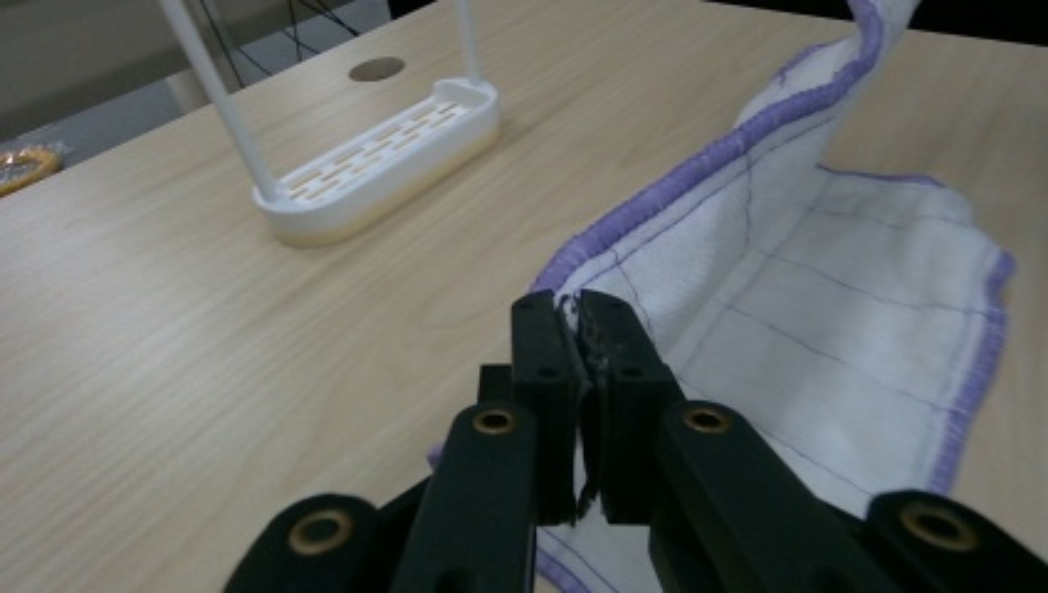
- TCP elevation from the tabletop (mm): 92
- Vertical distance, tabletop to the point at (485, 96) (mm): 23
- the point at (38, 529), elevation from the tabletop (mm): 0
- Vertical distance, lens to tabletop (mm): 177
